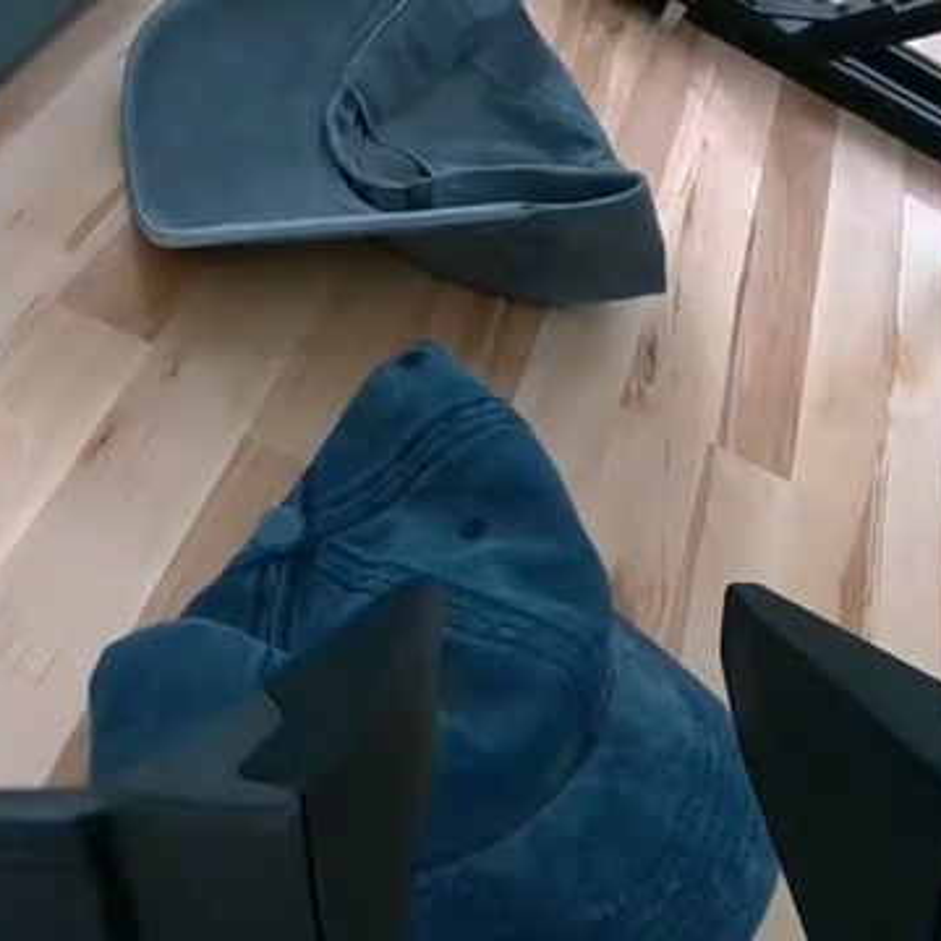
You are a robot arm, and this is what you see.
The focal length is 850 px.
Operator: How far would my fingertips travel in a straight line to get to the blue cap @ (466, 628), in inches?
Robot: 5.0
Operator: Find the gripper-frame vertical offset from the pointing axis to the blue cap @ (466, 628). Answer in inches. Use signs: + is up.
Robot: -2.5
